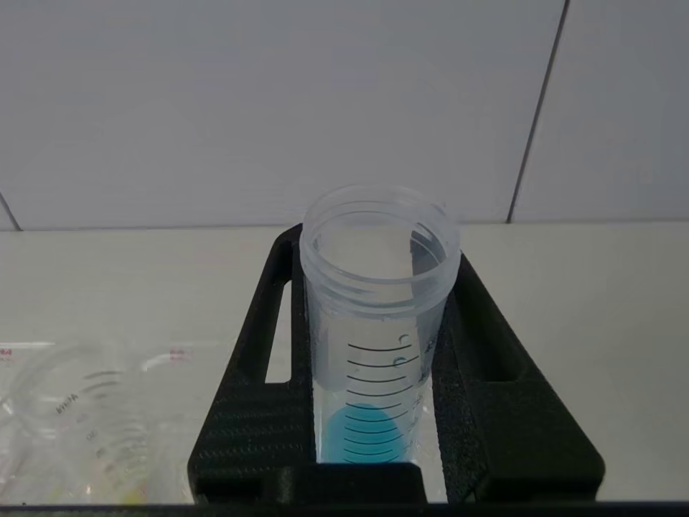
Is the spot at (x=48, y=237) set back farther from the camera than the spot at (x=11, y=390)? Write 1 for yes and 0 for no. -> 1
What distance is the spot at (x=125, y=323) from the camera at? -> Approx. 30 cm.
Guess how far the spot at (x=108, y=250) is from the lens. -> Approx. 36 cm.
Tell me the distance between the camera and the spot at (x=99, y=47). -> Approx. 28 cm.
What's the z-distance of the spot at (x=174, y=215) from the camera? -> Approx. 37 cm.
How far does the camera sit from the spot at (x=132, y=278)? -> Approx. 33 cm.
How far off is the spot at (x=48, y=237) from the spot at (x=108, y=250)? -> Approx. 6 cm.
